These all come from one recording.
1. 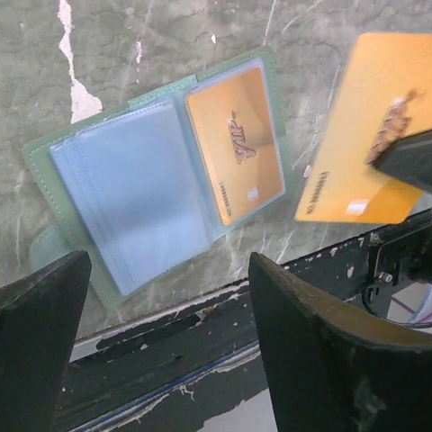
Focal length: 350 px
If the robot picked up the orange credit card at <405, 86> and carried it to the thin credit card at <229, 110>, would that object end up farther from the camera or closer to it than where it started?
farther

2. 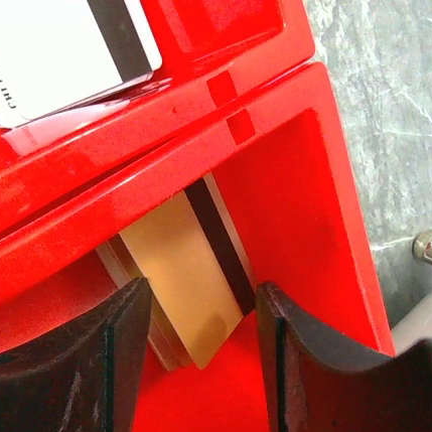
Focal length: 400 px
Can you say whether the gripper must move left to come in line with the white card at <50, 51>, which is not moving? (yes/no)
yes

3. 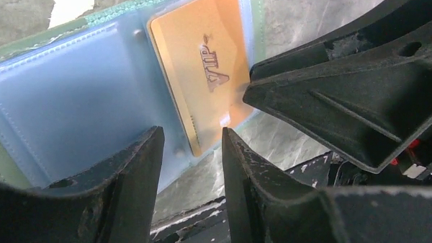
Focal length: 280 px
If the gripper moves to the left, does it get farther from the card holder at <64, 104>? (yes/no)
no

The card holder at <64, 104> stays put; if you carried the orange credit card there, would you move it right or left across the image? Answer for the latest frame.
left

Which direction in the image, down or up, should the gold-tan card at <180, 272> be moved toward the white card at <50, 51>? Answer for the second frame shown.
up

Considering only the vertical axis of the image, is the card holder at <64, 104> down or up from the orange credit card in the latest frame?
down

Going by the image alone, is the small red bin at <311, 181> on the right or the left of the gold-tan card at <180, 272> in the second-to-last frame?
right

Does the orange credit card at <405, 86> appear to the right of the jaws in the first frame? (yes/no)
yes

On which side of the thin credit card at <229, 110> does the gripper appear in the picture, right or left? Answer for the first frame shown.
left

